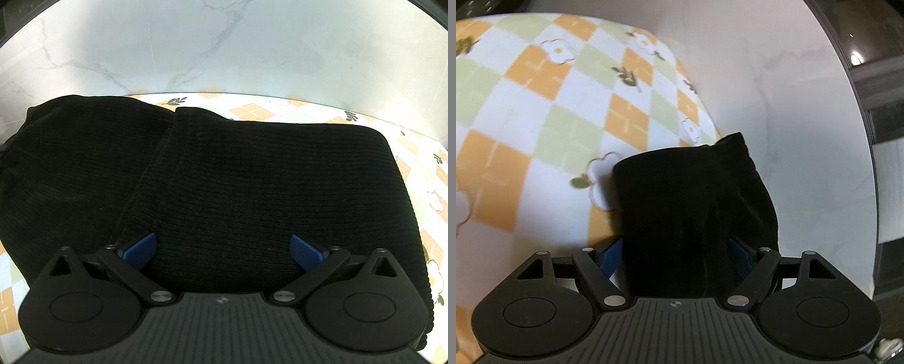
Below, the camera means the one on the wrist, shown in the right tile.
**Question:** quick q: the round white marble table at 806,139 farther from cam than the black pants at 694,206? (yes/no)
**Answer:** Yes

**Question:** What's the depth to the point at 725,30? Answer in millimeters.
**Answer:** 284 millimeters

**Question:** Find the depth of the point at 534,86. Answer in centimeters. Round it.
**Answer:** 12 centimeters

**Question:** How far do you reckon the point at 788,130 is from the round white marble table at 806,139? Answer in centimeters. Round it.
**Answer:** 4 centimeters

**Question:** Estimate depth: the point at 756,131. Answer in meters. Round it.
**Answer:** 0.35 meters

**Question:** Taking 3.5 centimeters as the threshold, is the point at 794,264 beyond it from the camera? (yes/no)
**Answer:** Yes

